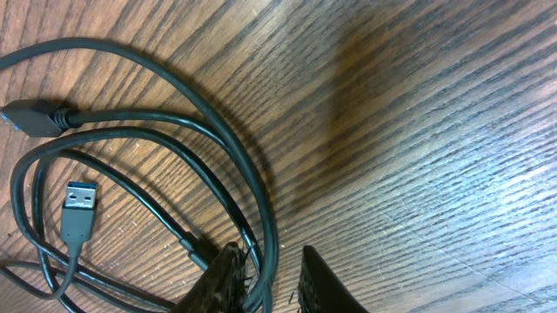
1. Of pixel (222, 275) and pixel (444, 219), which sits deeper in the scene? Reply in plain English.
I think pixel (444, 219).
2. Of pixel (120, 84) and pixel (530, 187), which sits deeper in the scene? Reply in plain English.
I think pixel (120, 84).
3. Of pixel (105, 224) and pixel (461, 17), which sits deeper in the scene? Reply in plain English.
I think pixel (105, 224).
